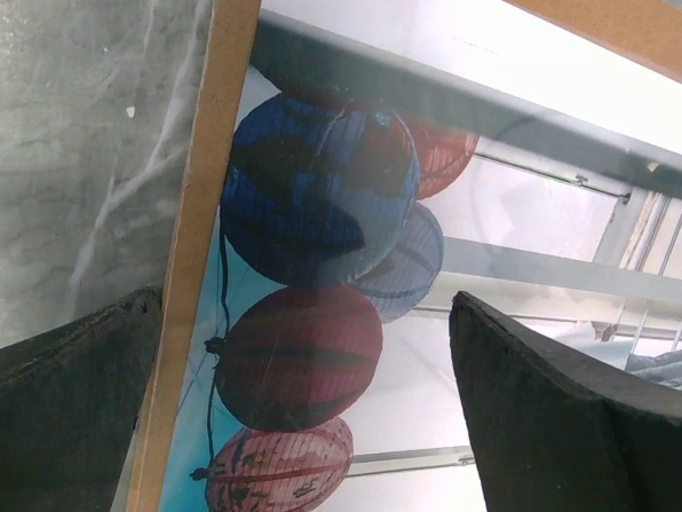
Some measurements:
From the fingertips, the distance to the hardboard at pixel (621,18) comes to 160mm.
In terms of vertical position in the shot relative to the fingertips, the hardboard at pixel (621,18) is further up.
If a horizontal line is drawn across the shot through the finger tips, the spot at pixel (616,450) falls below it.
